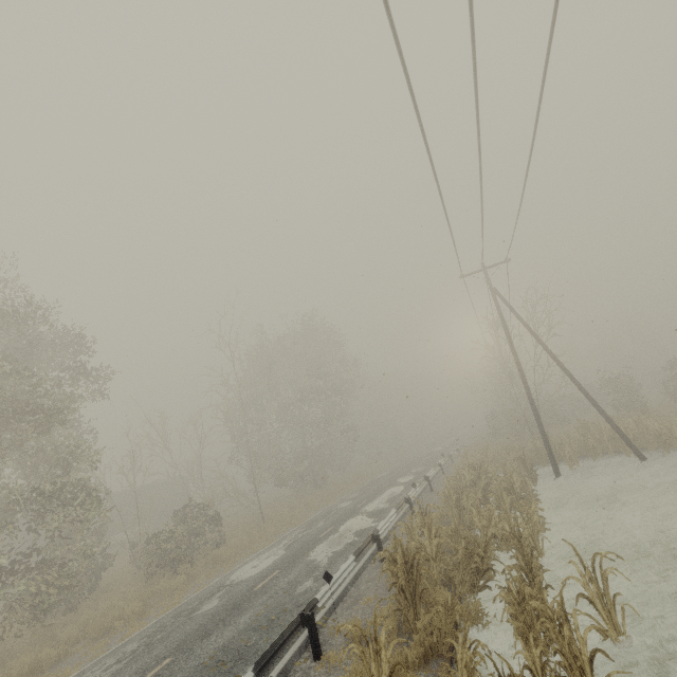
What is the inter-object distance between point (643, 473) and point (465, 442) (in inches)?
1138

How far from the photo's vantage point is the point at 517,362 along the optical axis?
19.2 metres

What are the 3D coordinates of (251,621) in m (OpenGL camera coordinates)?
(-2.54, -8.24, -9.85)

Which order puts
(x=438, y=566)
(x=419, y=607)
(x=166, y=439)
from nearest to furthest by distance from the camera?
(x=419, y=607)
(x=438, y=566)
(x=166, y=439)

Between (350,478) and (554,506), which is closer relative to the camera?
(554,506)

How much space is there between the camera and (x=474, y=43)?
253 inches

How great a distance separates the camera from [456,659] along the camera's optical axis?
20.0 ft

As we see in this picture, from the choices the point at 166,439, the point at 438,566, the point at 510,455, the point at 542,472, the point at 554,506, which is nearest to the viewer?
the point at 438,566

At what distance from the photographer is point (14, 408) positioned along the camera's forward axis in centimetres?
1117

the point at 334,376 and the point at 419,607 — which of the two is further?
the point at 334,376

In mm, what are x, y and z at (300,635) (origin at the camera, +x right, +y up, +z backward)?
(-953, -7526, -8586)

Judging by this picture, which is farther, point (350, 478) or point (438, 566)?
point (350, 478)

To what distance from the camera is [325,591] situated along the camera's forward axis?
9023mm

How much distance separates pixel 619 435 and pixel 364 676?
16.9 meters

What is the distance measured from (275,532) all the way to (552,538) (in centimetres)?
1624

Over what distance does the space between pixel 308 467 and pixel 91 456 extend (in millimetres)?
24535

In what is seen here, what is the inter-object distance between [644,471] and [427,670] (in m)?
14.8

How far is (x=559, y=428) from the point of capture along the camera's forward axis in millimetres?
30062
